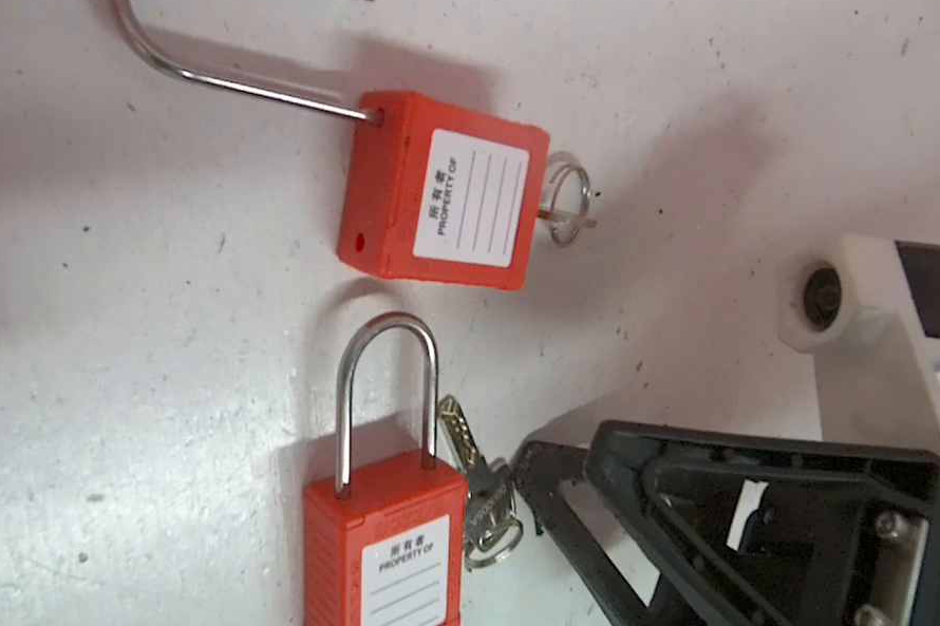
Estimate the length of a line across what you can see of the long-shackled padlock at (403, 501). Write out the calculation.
Real size ≈ 4.1 cm
Opposite edges: (303, 501), (465, 501)
Size in the image = 465 − 303 = 162 px
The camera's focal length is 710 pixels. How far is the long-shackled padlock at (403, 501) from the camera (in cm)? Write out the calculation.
Depth = focal length × real size ÷ size in the image = 710 × 4.1 ÷ 162 = 18.0 cm
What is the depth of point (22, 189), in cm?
12.9
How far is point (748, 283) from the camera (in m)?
0.29
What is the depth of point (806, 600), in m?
0.17
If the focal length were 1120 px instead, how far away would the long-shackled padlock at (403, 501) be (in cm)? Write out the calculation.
Depth = focal length × real size ÷ size in the image = 1120 × 4.1 ÷ 162 = 28.3 cm
